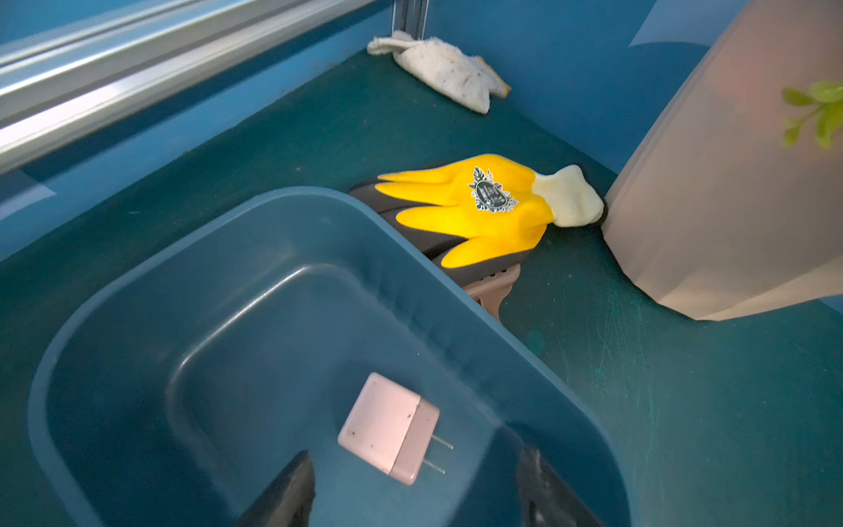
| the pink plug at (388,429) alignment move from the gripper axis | left by 1.6 centimeters / down by 5.4 centimeters |
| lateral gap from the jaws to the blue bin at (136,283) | left by 12.7 centimeters |
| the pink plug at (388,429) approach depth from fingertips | 4.9 centimeters |
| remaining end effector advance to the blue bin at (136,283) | 5.6 centimeters |
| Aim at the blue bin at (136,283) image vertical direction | up |
